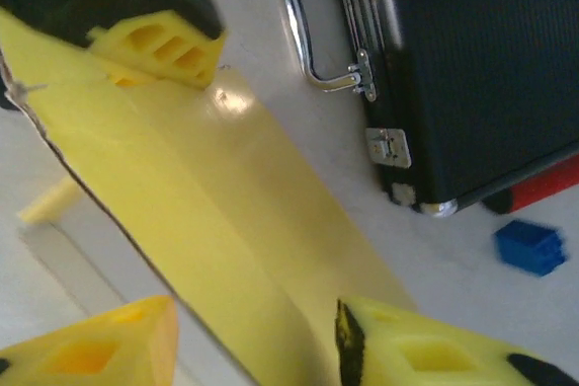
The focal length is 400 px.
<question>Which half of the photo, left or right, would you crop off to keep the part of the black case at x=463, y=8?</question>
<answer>left</answer>
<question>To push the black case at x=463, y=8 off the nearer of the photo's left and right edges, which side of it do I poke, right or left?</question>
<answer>left</answer>
